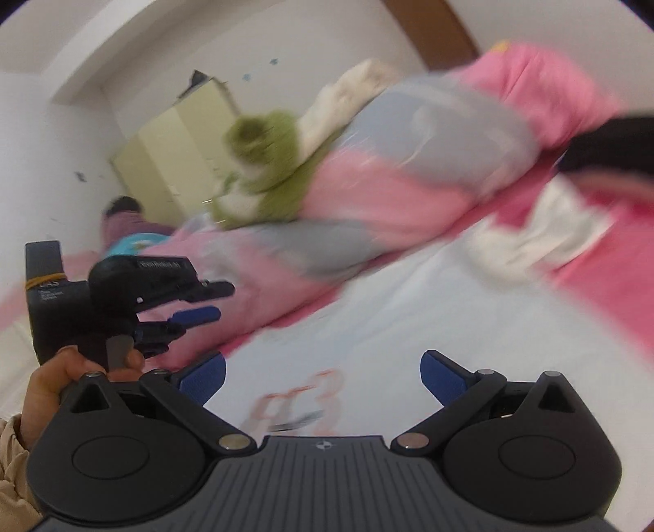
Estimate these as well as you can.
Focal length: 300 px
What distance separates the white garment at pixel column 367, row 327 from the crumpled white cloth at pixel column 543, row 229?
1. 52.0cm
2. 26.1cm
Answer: 2
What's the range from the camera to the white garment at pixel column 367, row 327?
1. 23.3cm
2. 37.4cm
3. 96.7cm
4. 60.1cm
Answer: 2
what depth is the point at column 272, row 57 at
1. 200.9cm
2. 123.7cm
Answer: 1
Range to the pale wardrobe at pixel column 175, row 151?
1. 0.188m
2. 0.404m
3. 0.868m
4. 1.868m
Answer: 4
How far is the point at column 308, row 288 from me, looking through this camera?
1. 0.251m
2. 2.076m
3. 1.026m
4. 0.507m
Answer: 4
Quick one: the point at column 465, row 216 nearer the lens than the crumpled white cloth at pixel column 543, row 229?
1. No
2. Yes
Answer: 1
